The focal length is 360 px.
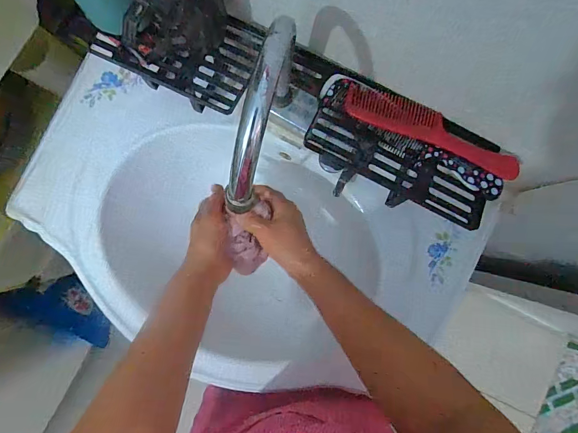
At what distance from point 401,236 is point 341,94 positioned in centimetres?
21.5

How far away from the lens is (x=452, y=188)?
38.1 centimetres

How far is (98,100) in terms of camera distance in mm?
488

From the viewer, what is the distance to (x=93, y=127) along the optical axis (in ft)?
1.611

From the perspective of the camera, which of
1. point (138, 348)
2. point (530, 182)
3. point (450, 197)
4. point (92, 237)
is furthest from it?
point (92, 237)

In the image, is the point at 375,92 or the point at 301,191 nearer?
the point at 375,92

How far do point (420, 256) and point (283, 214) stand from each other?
206mm

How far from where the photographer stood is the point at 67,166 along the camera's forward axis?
0.489 metres

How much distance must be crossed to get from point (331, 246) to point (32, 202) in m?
0.421

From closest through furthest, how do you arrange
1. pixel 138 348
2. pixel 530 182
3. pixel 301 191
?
pixel 138 348, pixel 530 182, pixel 301 191

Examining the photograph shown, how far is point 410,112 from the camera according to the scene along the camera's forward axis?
387mm

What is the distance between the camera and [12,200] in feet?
1.606

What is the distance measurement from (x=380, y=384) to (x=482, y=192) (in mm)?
229

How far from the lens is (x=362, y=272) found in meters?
0.522

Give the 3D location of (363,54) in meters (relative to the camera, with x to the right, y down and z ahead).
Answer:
(0.081, -0.176, 0.375)

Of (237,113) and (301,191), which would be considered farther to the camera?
(301,191)

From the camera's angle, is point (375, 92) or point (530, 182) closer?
point (375, 92)

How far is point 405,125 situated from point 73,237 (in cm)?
45.1

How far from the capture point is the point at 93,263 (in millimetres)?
496

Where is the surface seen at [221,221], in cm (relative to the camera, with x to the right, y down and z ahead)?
(-7.7, 0.5, 41.2)

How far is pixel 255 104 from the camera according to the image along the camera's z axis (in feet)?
0.744

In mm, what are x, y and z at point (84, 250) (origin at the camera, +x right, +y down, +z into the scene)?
(-273, 45, 494)

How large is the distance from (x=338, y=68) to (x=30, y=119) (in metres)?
0.535
